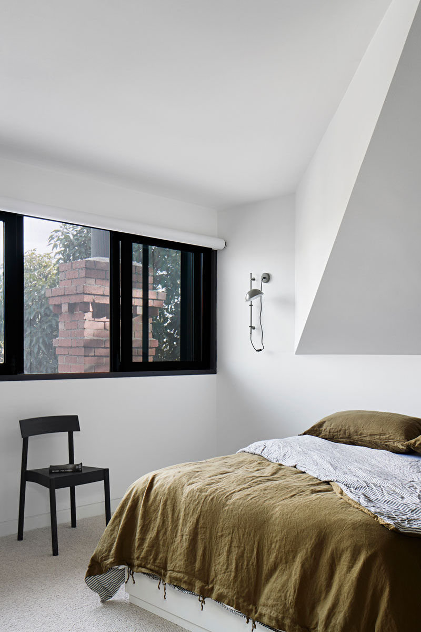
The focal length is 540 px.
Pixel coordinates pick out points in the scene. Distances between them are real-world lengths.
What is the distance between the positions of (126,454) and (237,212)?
220 cm

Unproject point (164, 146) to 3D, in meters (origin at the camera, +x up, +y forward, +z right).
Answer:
(1.04, 3.32, -0.28)

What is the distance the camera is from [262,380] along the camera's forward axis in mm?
4379

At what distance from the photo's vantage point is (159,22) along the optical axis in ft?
6.85

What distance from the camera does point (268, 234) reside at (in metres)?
4.39

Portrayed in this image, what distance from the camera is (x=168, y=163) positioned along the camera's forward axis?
362cm

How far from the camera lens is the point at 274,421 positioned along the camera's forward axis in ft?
14.1

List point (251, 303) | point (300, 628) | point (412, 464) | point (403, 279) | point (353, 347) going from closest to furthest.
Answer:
point (300, 628), point (412, 464), point (403, 279), point (353, 347), point (251, 303)

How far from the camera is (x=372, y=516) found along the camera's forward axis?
1.87 metres

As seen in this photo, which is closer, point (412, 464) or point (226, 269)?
point (412, 464)

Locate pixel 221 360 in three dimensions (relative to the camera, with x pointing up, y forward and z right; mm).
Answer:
(-388, 4699, 99)

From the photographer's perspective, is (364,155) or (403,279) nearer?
(364,155)

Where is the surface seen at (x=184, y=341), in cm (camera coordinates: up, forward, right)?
(-22, 461, -22)

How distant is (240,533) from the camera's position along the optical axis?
6.75 feet

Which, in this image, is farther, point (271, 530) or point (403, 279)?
point (403, 279)

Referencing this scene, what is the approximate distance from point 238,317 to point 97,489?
5.79ft

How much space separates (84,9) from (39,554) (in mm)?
2758

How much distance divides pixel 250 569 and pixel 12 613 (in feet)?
3.81

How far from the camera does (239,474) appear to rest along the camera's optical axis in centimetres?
249

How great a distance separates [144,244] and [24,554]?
2320 mm

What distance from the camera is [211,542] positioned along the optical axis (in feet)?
7.01

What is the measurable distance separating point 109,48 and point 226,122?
917mm

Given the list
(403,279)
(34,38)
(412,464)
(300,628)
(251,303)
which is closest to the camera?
(300,628)
